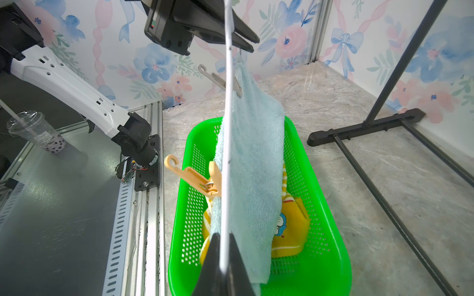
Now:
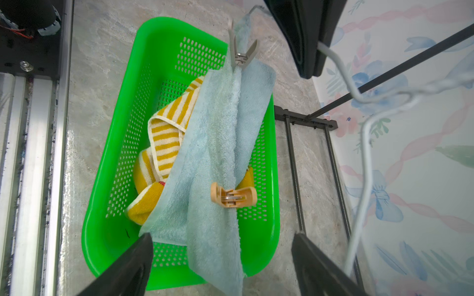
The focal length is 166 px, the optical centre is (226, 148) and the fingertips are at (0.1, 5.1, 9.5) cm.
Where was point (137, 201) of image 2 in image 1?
[203, 248]
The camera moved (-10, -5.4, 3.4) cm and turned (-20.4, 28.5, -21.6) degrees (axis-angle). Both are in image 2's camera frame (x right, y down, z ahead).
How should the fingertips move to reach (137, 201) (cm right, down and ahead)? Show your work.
Same point in image 1: (203, 248)
Lens distortion: small
With the camera's turn undone = (203, 248) rotated by (20.4, -28.5, 21.6) degrees = (84, 162)
Shift in x = 84 − 137 = -53 px
Pixels from centre = 84 − 226 = -142 px
Depth = (focal length × move right − pixels from centre × move ahead) / shift = (166 × (-10) − (-142) × 3.4) / (-53) = (-1660 − (-482.8)) / (-53) = -1177.2 / (-53) = 22.2 cm
Right of the camera ≈ -11.9 cm
Down from the camera ≈ 6.7 cm
Offset = (right, down, depth) − fingertips = (-11.9, 6.7, 22.2) − (0.1, 5.1, 9.5) = (-12.0, 1.6, 12.7) cm
Would closing now pinch that exact spot? no
